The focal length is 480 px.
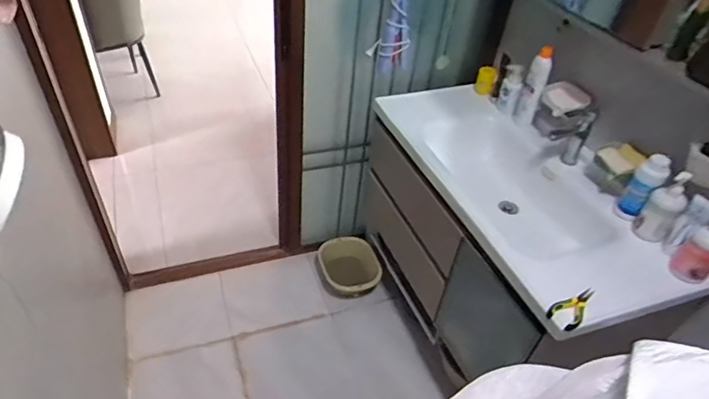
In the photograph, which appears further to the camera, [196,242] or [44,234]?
[196,242]

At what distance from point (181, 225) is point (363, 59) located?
145.6cm

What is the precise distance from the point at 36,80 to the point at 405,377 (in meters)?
1.492

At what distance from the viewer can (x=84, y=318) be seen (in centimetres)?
148.5

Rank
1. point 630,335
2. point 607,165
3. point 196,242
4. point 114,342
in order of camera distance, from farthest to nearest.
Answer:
point 196,242 → point 114,342 → point 607,165 → point 630,335

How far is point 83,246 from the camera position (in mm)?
1544

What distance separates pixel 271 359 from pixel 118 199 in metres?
1.393

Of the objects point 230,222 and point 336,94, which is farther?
point 230,222

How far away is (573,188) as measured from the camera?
141.9cm

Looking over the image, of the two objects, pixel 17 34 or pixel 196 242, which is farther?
pixel 196 242

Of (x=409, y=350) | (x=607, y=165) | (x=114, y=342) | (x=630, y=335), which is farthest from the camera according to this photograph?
(x=409, y=350)

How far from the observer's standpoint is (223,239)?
252.3 centimetres

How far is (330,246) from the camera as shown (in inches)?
77.20

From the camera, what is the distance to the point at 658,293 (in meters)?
1.152

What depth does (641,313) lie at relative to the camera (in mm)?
1132

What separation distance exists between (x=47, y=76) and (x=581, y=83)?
1480 mm

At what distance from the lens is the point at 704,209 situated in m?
1.153

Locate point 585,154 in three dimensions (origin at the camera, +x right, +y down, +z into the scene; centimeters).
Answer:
(69.2, -13.3, 150.4)

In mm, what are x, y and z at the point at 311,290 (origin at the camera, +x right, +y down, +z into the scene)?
(-178, 374, 1914)

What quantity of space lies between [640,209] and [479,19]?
29.74 inches

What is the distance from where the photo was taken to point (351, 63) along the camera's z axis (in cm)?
159.4

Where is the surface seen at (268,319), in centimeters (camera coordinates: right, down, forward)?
(-35.0, 48.3, 187.0)

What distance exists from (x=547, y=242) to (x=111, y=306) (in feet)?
4.849
